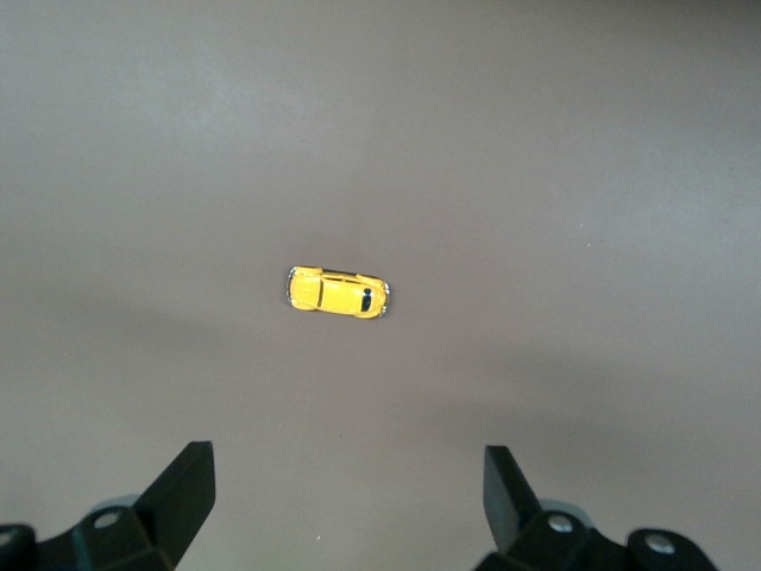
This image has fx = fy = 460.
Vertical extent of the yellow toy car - 4 centimetres
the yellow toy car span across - 5 centimetres
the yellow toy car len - 11 centimetres
